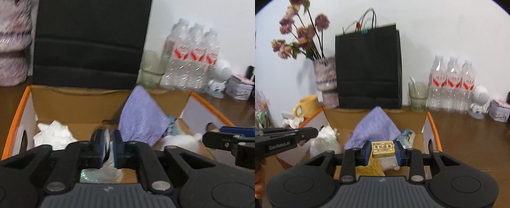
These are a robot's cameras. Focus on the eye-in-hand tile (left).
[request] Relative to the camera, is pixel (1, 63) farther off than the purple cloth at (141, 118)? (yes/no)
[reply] Yes.
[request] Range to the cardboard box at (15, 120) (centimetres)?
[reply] 18.1
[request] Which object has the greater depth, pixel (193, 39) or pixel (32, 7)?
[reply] pixel (193, 39)
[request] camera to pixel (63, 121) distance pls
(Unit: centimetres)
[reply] 31.2
